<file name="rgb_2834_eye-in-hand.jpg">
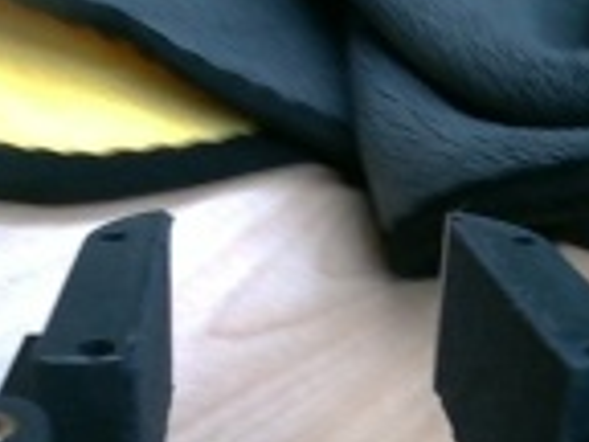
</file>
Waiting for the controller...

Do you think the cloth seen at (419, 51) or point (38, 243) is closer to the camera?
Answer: Point (38, 243).
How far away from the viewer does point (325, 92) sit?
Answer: Around 20.5 cm.
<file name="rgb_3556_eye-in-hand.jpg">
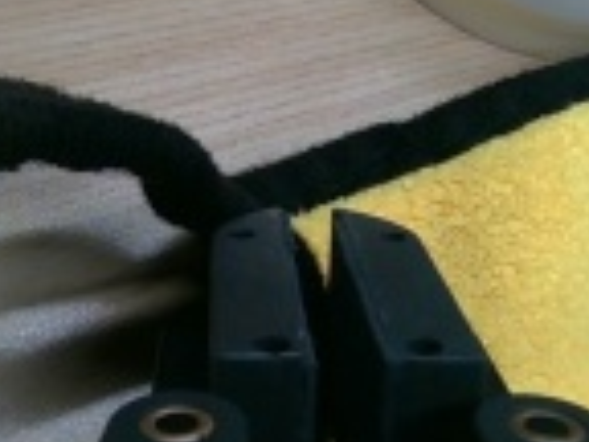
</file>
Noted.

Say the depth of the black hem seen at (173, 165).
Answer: Around 9.6 cm.
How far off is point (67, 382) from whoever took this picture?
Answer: Around 10.7 cm.
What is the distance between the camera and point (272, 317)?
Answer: Around 8.2 cm.
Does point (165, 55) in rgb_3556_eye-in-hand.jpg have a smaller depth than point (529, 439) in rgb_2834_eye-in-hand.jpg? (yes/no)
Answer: No.
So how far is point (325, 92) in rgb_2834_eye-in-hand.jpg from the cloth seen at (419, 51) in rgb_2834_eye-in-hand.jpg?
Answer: Around 2.3 cm.
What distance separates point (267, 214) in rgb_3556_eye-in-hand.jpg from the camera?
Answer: Around 10.3 cm.
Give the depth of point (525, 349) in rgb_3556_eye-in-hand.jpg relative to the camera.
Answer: Around 10.8 cm.
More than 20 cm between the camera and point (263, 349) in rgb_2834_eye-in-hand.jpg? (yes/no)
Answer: No.
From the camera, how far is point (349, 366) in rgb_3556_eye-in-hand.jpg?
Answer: Around 8.5 cm.
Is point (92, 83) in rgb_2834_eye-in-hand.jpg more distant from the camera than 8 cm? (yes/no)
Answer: Yes.
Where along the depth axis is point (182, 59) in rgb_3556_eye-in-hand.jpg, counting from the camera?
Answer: Around 14.2 cm.
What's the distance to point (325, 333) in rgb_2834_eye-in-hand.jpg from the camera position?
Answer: Around 17.4 cm.
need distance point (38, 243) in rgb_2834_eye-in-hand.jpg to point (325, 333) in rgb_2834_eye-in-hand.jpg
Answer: Around 5.7 cm.
